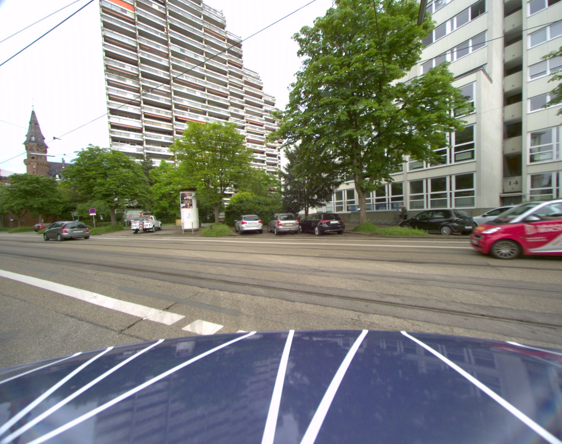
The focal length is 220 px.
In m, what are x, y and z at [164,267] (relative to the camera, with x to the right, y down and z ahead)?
(-3.67, 1.44, 7.15)

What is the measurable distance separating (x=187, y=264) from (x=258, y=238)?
7.28 meters

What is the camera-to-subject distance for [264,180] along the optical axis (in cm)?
5446

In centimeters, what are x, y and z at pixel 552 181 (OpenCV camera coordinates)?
(2305, -345, 1712)

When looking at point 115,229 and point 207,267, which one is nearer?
point 207,267

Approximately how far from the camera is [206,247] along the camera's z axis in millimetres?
11287

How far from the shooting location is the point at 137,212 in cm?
3956

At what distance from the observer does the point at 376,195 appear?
1029 inches

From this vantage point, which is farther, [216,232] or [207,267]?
[216,232]

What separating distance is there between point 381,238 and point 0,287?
13.5m

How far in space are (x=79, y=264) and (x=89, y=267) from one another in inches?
40.4

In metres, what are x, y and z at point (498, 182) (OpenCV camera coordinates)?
(19.98, -3.59, 18.83)

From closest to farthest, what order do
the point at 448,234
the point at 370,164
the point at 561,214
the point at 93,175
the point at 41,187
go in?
the point at 561,214
the point at 448,234
the point at 370,164
the point at 93,175
the point at 41,187

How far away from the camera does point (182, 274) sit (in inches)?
241

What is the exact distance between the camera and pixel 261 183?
4839 cm

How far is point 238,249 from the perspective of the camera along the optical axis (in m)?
10.0

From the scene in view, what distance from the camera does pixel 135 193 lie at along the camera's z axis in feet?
97.4

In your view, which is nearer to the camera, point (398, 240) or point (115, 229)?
point (398, 240)

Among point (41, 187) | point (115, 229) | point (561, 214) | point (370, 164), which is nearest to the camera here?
point (561, 214)

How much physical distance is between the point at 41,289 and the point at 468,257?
453 inches

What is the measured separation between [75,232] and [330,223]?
65.3 feet

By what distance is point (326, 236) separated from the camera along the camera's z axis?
45.4ft

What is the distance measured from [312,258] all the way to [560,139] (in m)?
25.2
